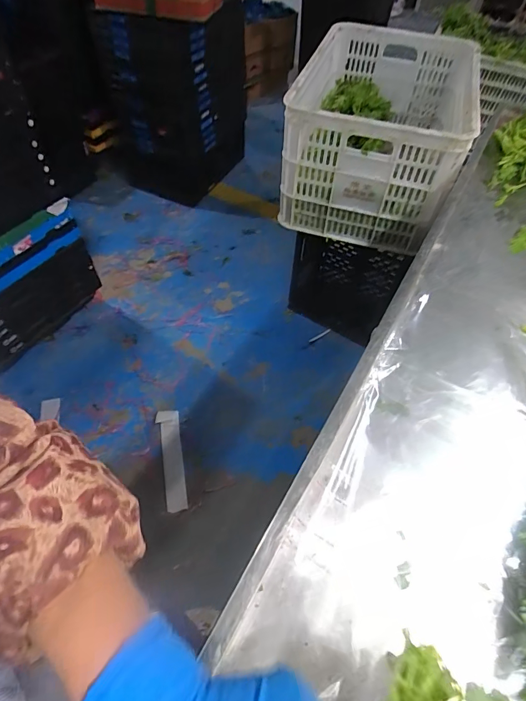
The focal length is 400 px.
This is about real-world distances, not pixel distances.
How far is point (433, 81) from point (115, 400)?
1480mm

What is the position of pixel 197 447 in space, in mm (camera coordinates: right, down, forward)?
(-222, 328, 1370)

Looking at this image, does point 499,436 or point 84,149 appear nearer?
point 499,436

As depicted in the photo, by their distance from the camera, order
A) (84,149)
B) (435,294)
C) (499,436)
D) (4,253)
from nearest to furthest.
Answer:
1. (499,436)
2. (435,294)
3. (4,253)
4. (84,149)

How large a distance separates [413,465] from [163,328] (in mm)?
1319

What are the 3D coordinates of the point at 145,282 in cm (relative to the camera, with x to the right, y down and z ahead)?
(-53.4, -30.8, 183.5)

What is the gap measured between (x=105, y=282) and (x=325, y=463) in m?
1.688

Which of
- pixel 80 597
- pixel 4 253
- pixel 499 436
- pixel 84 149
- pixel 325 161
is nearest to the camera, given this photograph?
pixel 80 597

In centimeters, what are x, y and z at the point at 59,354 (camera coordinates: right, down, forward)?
(-79.0, 1.6, 157.3)

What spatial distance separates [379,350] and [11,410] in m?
0.444

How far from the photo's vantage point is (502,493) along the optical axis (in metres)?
0.478

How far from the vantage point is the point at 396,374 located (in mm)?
550

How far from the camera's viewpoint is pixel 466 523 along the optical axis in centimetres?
45.4

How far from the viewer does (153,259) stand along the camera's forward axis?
1894 millimetres

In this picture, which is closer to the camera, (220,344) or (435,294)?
(435,294)

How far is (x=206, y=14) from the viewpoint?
1471 millimetres

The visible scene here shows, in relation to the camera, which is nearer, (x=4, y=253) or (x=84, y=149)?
(x=4, y=253)

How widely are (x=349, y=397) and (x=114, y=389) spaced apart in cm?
121.8

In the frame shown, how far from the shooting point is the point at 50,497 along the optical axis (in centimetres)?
24.1

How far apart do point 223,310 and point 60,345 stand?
2.176ft

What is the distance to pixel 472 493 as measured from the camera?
476 mm

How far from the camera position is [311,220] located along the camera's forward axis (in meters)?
1.067

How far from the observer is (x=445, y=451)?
502 mm
